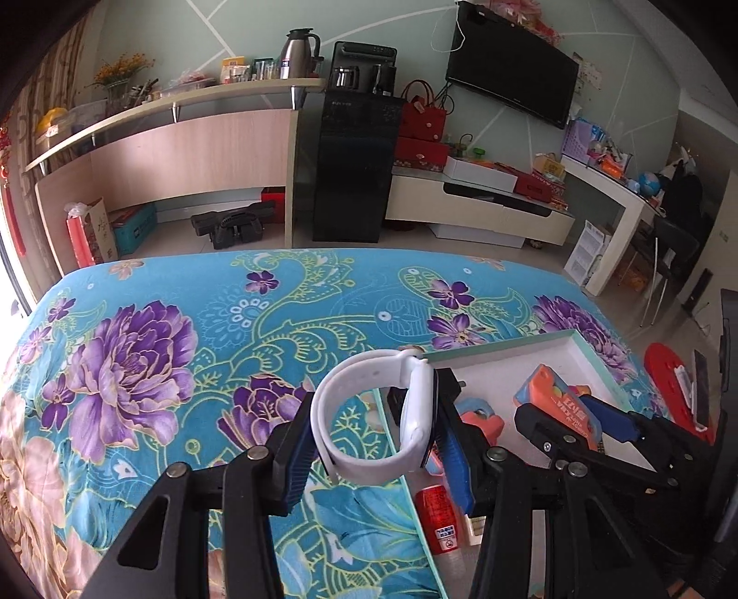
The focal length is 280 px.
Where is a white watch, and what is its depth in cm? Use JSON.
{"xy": [375, 369], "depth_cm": 11.7}
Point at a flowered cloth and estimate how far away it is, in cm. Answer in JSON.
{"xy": [139, 367], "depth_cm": 22.0}
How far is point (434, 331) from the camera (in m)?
0.322
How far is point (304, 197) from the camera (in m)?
1.374
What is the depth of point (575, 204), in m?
1.644
